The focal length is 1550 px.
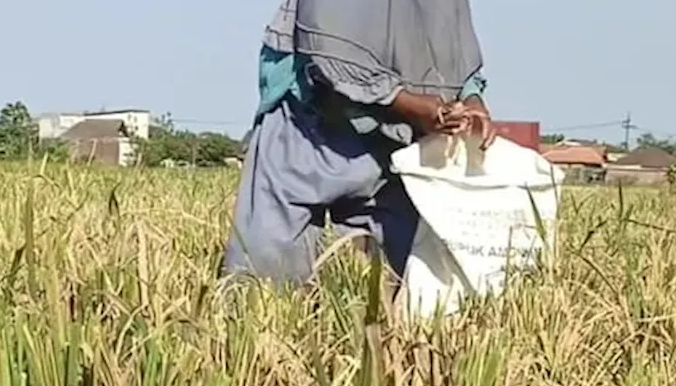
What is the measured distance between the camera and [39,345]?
1.80 m

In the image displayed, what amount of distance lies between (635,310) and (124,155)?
311 centimetres

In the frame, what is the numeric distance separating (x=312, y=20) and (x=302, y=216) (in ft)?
1.54

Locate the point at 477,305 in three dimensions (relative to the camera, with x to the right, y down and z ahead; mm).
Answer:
(252, 203, 2804)

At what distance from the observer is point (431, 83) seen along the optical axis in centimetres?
353

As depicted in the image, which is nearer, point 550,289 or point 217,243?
point 550,289

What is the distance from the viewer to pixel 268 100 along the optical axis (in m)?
3.56

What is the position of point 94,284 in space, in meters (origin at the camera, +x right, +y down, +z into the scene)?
(-0.37, 0.14, 2.33)

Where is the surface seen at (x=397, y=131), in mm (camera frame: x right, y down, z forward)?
(133, -138, 3463)

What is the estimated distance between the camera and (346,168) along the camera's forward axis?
3.53 metres

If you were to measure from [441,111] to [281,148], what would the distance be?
463mm

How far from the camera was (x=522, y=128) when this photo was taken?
3533mm

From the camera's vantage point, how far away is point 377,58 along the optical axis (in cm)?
338

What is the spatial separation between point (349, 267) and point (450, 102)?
1.36 feet

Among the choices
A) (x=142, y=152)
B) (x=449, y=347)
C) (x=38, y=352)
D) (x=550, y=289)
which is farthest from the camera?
(x=142, y=152)

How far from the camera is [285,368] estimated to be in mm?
1993

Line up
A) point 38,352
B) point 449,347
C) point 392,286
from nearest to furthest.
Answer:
point 38,352, point 449,347, point 392,286

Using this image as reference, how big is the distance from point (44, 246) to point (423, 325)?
2.22 ft

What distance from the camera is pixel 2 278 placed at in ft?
7.51

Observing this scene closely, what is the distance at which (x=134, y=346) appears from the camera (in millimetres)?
1894

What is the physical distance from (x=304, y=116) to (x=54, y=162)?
146 centimetres

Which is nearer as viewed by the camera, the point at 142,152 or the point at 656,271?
the point at 656,271

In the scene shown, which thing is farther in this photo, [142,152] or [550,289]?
[142,152]
